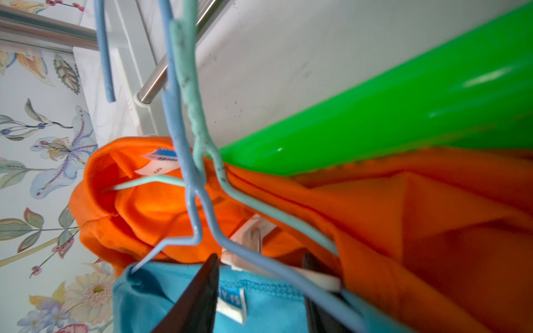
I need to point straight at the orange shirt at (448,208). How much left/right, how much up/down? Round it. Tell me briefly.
Shift 7 cm to the right and 4 cm up.
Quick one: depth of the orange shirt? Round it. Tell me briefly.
About 7 cm.
